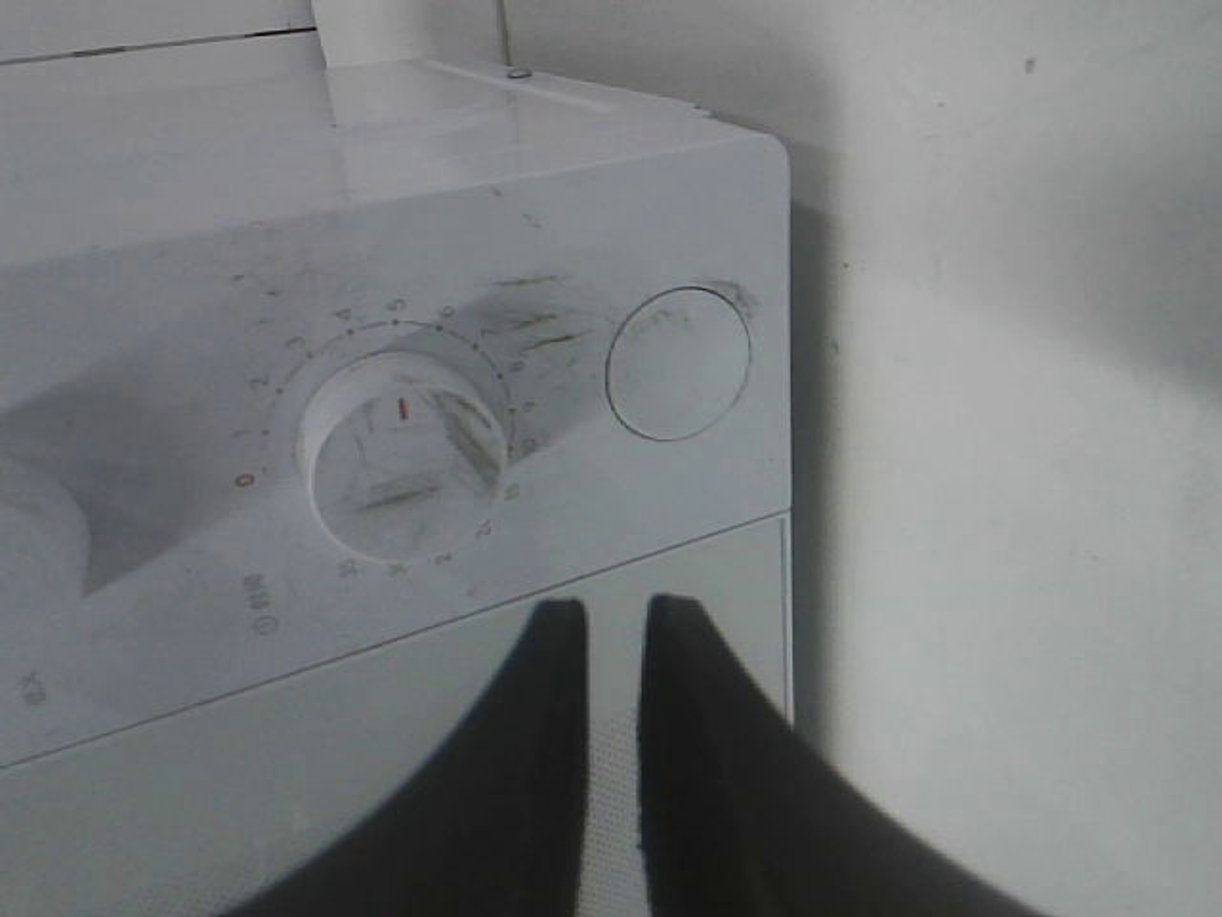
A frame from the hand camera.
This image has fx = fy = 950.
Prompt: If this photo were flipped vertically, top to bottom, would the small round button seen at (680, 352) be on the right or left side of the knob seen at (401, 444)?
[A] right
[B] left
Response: [A]

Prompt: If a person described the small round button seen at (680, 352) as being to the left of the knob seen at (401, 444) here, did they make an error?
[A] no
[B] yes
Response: [B]

